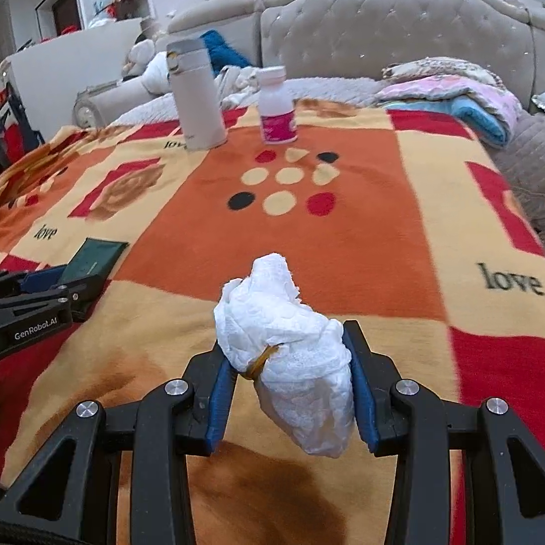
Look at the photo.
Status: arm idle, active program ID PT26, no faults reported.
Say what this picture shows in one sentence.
A robotic gripper is holding a crumpled white wad over a colourful patterned blanket in what looks like a bedroom.
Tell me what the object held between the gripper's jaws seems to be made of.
Tissue or thin paper
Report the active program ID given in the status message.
The active program ID is PT26.
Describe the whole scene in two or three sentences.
A black gripper with blue pads holds a crumpled white wad with a brownish band around it, above a surface covered by an orange, red and cream patterned blanket. A pale bottle with a grey top and a white bottle with a pink label stand further back, and part of another gripper is visible on the left. Behind them are folded bedding and a pale tufted headboard.
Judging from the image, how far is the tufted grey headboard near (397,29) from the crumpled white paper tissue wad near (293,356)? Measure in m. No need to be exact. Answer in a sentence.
Taking depth into account, the tufted grey headboard near (397,29) and the crumpled white paper tissue wad near (293,356) are 1.56 meters apart.
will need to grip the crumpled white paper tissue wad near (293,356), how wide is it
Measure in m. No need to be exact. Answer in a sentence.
The breadth of the crumpled white paper tissue wad near (293,356) is about 0.04 meters.
